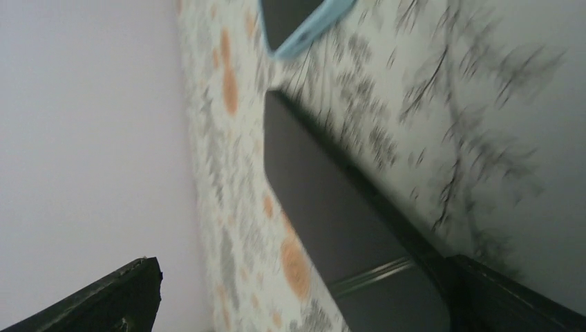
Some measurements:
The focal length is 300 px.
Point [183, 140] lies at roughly 21.1 inches from the camera.
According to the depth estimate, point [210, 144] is 15.3 inches from the camera.
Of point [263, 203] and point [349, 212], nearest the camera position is point [349, 212].
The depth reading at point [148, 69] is 19.0 inches.
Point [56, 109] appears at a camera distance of 17.1 inches.
